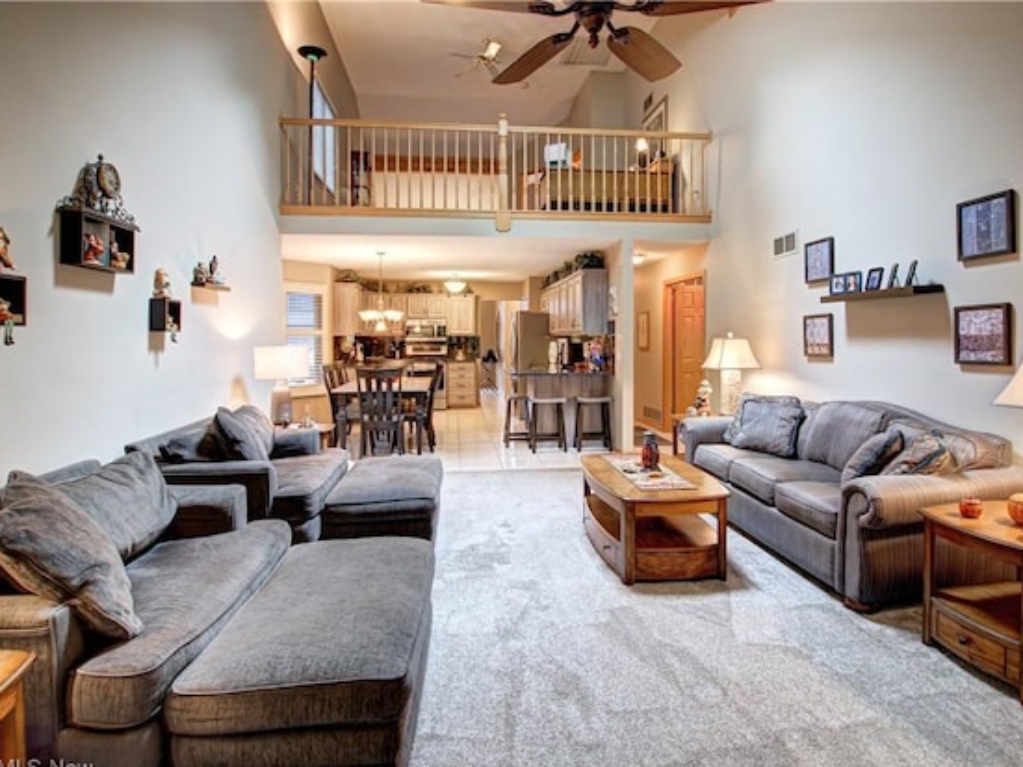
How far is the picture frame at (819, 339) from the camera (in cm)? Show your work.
Edge pixels: (817, 313), (817, 359)
True size ≈ 34.8 cm
Size in the image = 359 − 313 = 46 px
Focal length ≈ 680 px
Distance from the camera = focal length × true size / size in the image = 680 × 34.8 / 46 = 514.4 cm
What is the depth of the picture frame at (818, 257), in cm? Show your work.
Edge pixels: (818, 239), (819, 283)
True size ≈ 32.9 cm
Size in the image = √((819 − 818)² + (283 − 239)²) = 44 px
Distance from the camera = focal length × true size / size in the image = 680 × 32.9 / 44 = 508.5 cm
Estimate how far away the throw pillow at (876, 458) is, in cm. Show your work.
Edge pixels: (842, 482), (895, 429)
True size ≈ 39.0 cm
Size in the image = √((895 − 842)² + (482 − 429)²) = 75 px
Distance from the camera = focal length × true size / size in the image = 680 × 39.0 / 75 = 353.6 cm
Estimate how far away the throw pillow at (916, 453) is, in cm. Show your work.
Edge pixels: (883, 469), (950, 467)
True size ≈ 32.7 cm
Size in the image = √((950 − 883)² + (469 − 467)²) = 67 px
Distance from the camera = focal length × true size / size in the image = 680 × 32.7 / 67 = 331.9 cm
